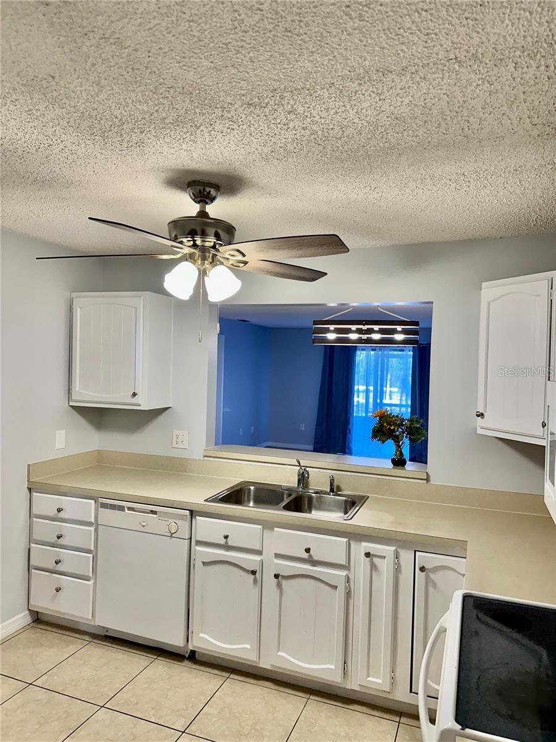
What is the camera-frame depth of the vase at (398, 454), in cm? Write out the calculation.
Edge pixels: (398, 440), (398, 468)
Physical size parallel to the image plane ≈ 16.9 cm
Size in the image = 468 - 440 = 28 px
Focal length ≈ 510 px
Distance from the camera = focal length · physical size / size in the image = 510 · 16.9 / 28 = 307.8 cm
